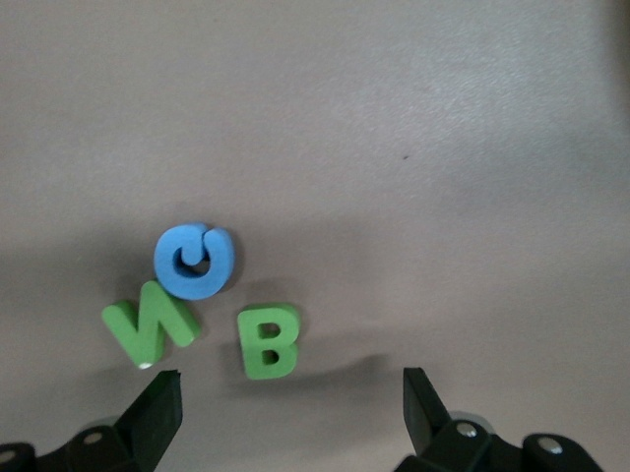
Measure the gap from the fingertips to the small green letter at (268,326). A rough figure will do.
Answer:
2 cm, roughly.
